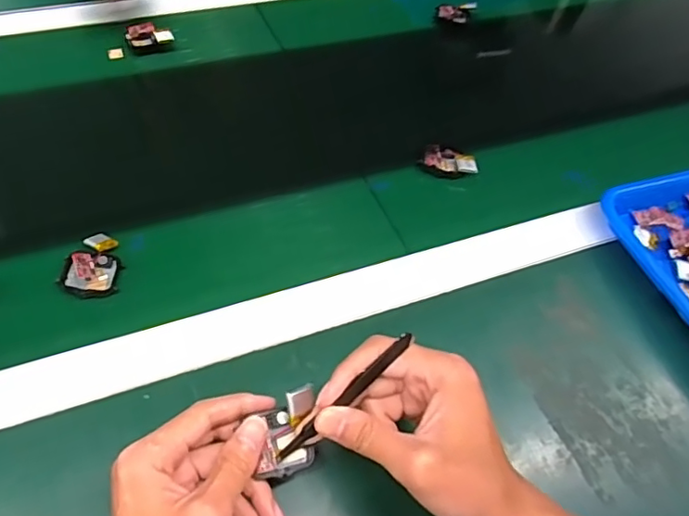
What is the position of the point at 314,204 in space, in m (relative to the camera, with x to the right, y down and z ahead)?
(-0.030, -0.051, 0.496)

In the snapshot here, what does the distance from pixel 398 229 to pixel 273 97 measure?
25.1cm

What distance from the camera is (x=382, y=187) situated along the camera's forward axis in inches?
20.75

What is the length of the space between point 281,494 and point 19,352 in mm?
216

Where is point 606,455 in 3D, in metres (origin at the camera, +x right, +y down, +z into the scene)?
(0.180, 0.137, 0.438)

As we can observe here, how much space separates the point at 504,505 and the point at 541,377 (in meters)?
0.159

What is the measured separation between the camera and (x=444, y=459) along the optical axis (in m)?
0.314

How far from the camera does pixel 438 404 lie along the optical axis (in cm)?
33.2

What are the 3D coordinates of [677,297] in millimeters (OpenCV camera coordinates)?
(266, 28, 500)

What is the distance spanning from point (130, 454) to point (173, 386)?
3.80 inches

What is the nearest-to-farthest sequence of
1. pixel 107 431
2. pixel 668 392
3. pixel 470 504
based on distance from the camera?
pixel 470 504 → pixel 107 431 → pixel 668 392

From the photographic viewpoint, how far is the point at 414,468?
1.012 feet

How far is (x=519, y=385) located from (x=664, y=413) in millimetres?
108

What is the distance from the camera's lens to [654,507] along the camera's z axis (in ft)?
1.399

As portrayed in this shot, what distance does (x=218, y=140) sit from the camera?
0.645m

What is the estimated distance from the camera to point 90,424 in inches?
14.18

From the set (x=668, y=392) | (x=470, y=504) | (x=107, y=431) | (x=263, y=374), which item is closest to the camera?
(x=470, y=504)

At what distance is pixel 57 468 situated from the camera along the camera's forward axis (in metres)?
0.341

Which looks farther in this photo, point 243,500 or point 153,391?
point 153,391

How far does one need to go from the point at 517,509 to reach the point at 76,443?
268 millimetres

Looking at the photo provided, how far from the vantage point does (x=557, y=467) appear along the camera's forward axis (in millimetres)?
426

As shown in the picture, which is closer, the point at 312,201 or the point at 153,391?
the point at 153,391

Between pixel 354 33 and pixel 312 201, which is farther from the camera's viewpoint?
pixel 354 33
